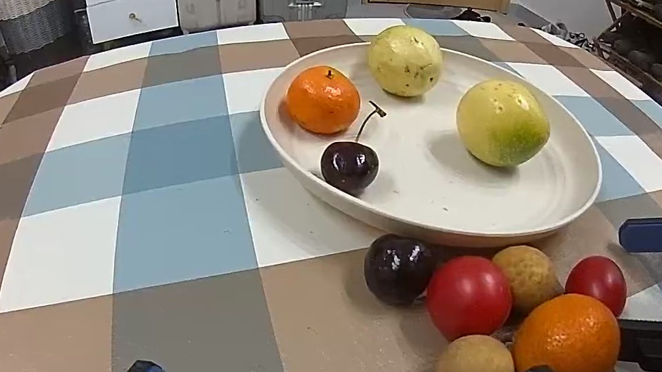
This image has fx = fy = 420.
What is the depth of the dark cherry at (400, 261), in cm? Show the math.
Physical span ≈ 3.0 cm
Opposite edges: (392, 305), (405, 238)
Span in pixels = √((405 − 392)² + (305 − 238)²) = 68 px
Distance = focal length × physical span ÷ span in pixels = 420 × 3.0 ÷ 68 = 18.5 cm
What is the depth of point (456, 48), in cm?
41.9
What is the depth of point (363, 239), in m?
0.22
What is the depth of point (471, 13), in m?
1.88
